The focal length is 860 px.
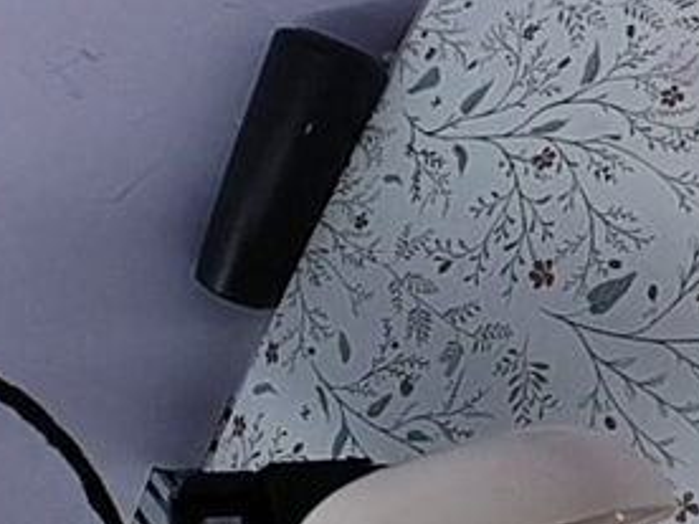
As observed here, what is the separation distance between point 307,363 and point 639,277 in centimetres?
27.1

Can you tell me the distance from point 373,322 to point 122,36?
0.286 meters

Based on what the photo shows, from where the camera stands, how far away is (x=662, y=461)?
15.39 inches

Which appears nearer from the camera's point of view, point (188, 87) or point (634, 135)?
point (634, 135)

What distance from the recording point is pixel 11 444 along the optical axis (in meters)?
0.673

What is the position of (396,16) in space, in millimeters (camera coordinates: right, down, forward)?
(37, -217, 746)

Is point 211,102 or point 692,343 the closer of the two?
point 692,343

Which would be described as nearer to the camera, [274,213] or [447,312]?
[447,312]

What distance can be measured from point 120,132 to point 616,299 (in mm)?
398

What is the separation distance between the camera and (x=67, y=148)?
24.87 inches

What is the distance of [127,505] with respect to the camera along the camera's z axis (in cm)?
74.4

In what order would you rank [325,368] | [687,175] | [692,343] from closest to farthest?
[692,343] < [687,175] < [325,368]

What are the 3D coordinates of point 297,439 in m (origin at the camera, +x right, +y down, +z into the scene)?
(-0.039, 0.125, 0.607)

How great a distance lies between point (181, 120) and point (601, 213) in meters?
0.353

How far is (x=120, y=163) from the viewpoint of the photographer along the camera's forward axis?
65.7 cm

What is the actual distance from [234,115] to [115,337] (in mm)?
204

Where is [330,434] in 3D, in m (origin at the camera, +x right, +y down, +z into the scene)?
(-0.014, 0.116, 0.581)

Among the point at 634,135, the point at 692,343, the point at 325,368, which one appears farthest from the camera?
the point at 325,368

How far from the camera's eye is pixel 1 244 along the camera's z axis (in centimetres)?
62.4

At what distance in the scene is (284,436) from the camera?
2.025 ft

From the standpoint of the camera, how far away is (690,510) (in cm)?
37.1

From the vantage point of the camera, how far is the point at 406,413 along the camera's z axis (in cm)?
53.3

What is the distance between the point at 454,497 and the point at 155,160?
0.610 metres
